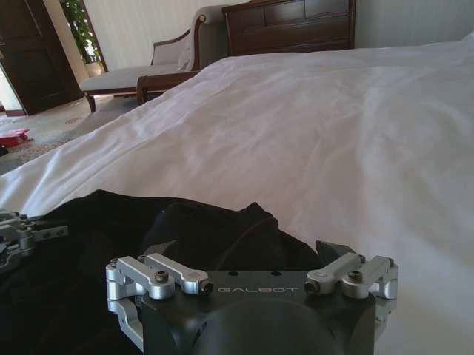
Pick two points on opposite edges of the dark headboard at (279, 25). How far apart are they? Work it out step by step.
Physical size ≈ 111.4 cm
Edges: (227, 28), (354, 22)
Size in the image = √((354 − 227)² + (28 − 22)²) = 127 px
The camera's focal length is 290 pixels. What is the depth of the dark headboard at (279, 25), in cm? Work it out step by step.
Distance = focal length × physical size ÷ size in the image = 290 × 111.4 ÷ 127 = 254.4 cm
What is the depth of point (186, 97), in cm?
84.5
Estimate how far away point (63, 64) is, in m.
4.287
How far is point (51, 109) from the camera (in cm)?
417.8
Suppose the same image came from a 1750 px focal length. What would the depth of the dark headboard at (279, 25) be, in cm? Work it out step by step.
Distance = focal length × physical size ÷ size in the image = 1750 × 111.4 ÷ 127 = 1535.0 cm
